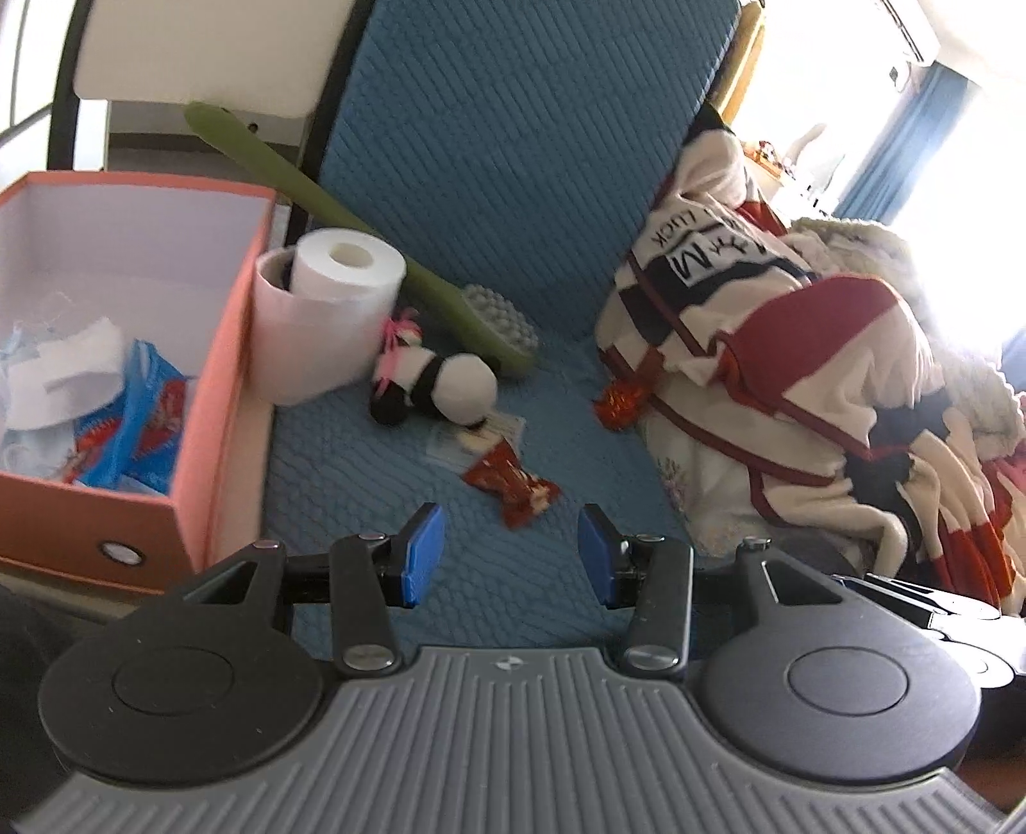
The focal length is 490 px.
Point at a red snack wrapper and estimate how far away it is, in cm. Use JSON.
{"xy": [525, 496], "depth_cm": 37.4}
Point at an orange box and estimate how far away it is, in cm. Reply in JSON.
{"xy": [154, 253], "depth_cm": 35.5}
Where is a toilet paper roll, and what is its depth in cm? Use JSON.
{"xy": [308, 346], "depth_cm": 33.2}
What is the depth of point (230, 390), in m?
0.283
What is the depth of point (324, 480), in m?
0.329
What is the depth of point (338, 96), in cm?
35.3
